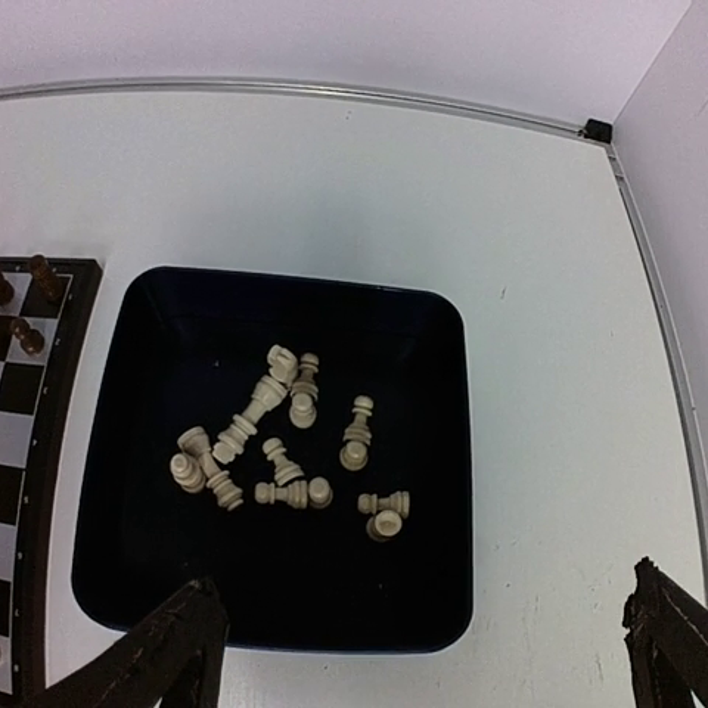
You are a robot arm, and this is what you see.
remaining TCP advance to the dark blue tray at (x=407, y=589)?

0.112 meters

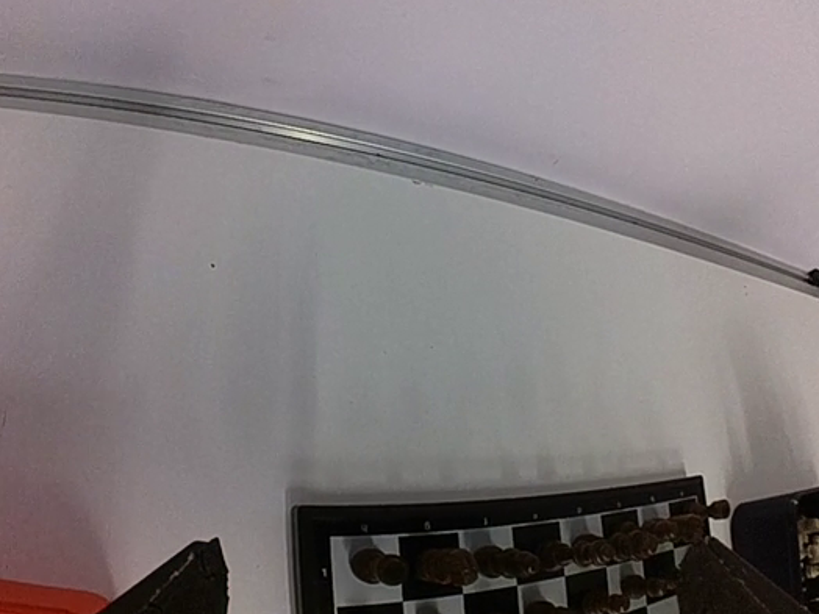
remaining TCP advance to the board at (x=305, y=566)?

0.078 meters

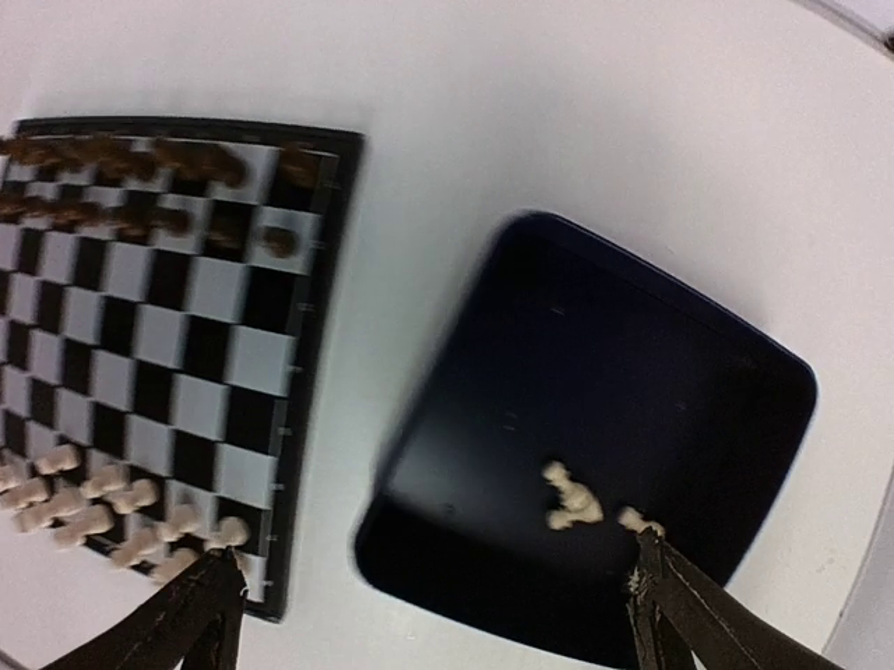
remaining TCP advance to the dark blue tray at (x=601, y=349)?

0.158 meters

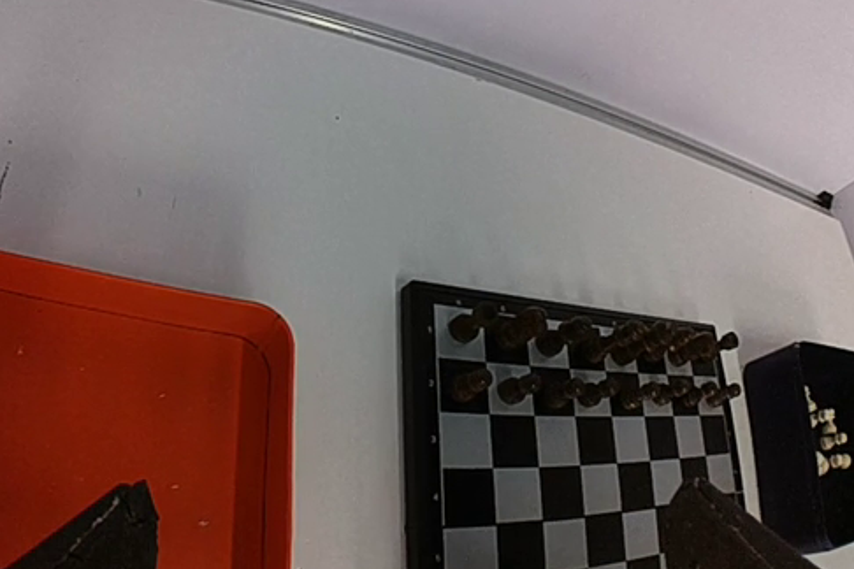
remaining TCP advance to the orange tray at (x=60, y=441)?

0.105 meters

